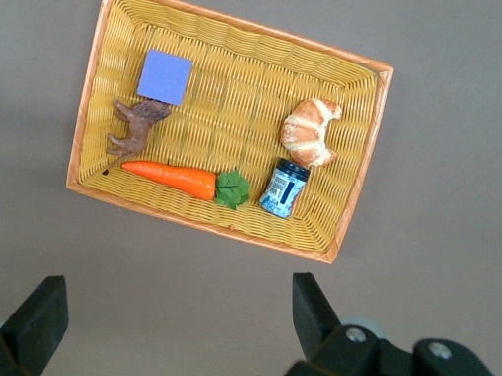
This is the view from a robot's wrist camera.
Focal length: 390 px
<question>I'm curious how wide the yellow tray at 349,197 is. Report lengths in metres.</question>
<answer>0.395 metres.</answer>
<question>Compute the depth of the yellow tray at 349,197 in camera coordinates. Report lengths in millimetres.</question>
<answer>530 millimetres.</answer>
